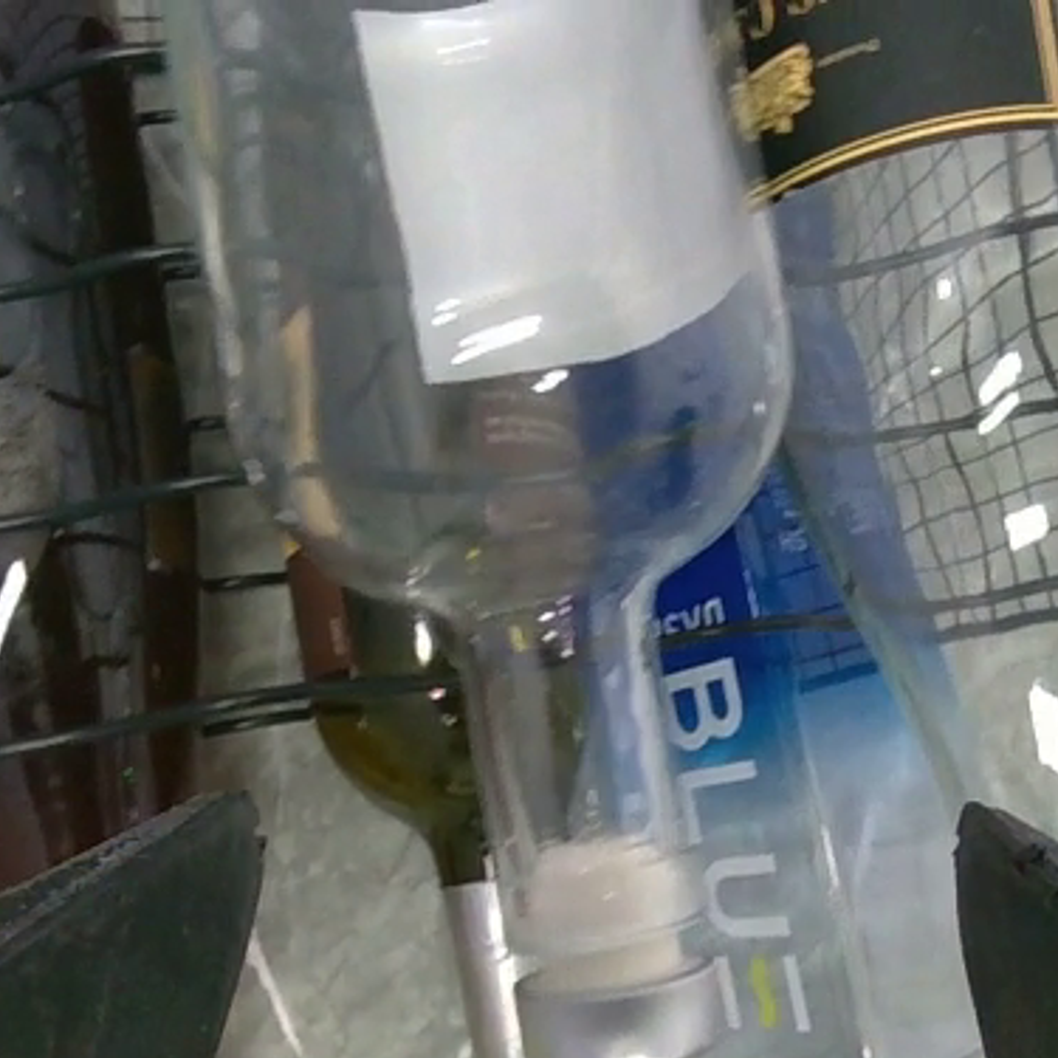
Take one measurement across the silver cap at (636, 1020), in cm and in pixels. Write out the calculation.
Physical size ~ 3.1 cm
Edge pixels: (522, 1031), (724, 1013)
Size in pixels = sqrt((724 - 522)**2 + (1031 - 1013)**2) = 203 px
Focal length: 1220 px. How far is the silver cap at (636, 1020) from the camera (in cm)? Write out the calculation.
Depth = focal length * physical size / size in pixels = 1220 * 3.1 / 203 = 18.6 cm
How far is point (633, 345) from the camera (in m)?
0.18
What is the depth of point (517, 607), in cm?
19.0
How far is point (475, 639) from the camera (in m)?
0.19
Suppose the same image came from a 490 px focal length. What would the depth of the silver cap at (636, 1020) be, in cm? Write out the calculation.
Depth = focal length * physical size / size in pixels = 490 * 3.1 / 203 = 7.5 cm
